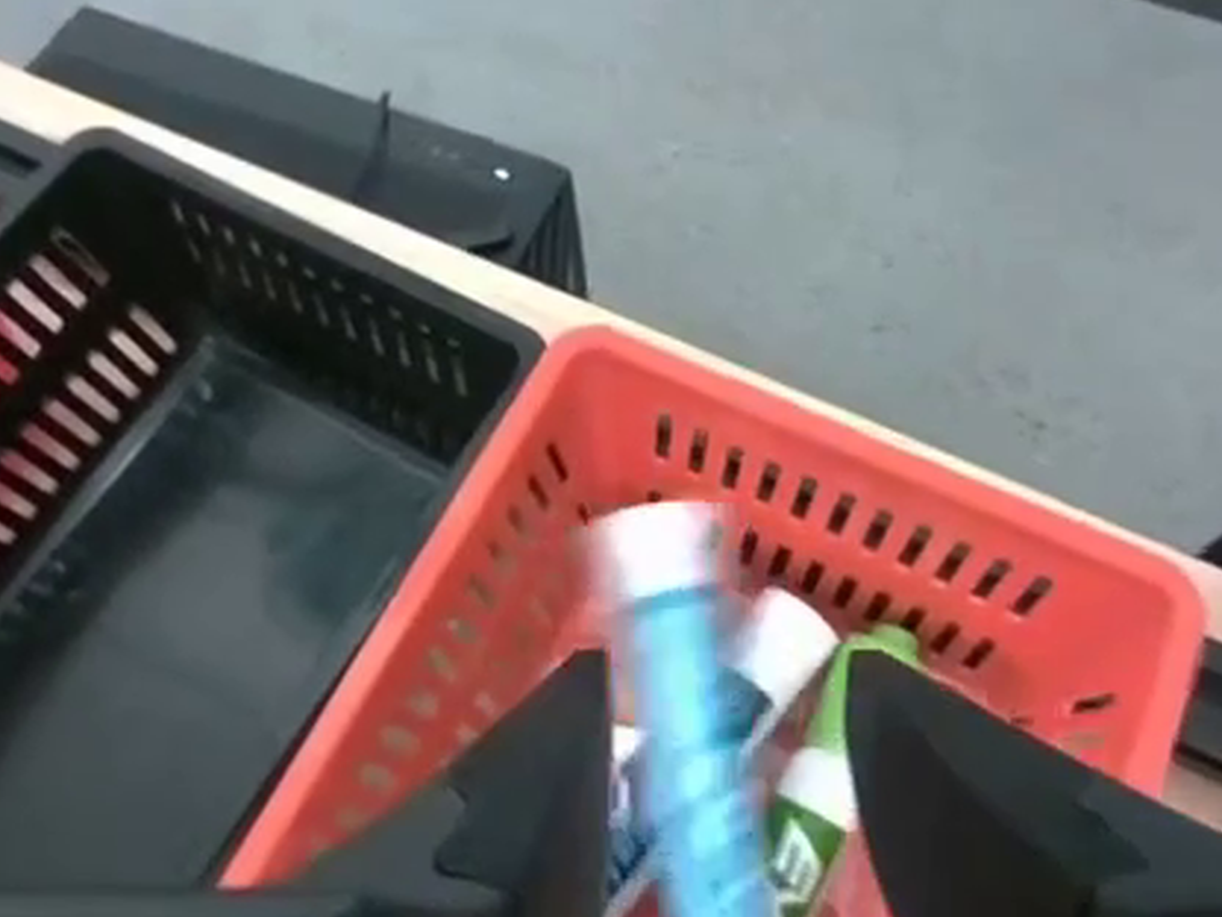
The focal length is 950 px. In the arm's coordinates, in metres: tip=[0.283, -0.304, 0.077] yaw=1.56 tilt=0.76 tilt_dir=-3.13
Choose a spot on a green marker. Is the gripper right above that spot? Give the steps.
Green marker: at (815, 803)
Going straight down, the gripper lands at: (699, 780)
Error right in the image ≈ 0.018 m
Error up in the image ≈ -0.008 m
Image right, in the arm's axes = (cos(yaw), sin(yaw)) = (cos(1.56), sin(1.56)) = (0.011, 1.000)
Image up, in the arm's axes = (-sin(yaw), cos(yaw)) = (-1.000, 0.011)
Move = error right × image right + error up × image up = 0.018 × (0.011, 1.000) + (-0.008) × (-1.000, 0.011) = (0.008, 0.018) m
Goal = tip + move = (0.283, -0.304) + (0.008, 0.018) = (0.291, -0.286) m
Length of the move = √(0.008² + 0.018²) = 0.01970 m
Lined up (within 0.02 m)? 0.01970 < 0.02, so yes
